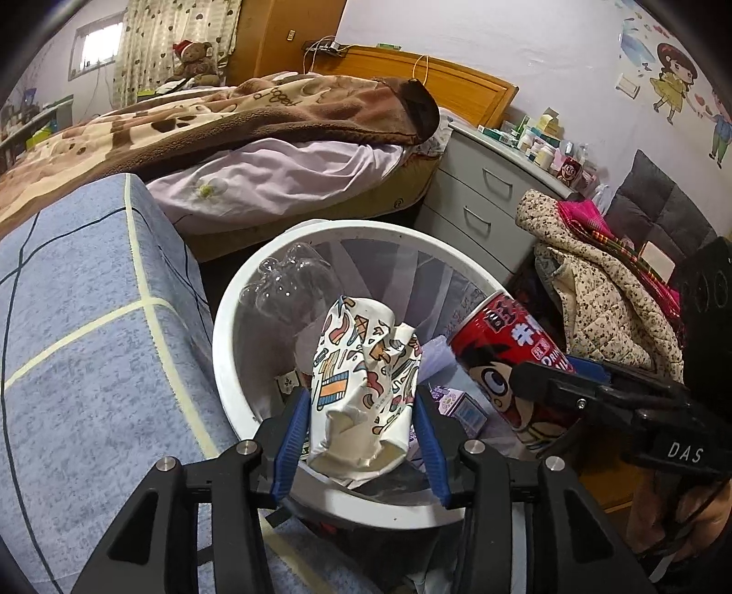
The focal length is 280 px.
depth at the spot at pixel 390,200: 30 in
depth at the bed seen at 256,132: 18 in
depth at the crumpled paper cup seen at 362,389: 4 in
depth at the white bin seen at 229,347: 6 in
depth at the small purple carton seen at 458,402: 8 in
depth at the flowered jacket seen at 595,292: 15 in
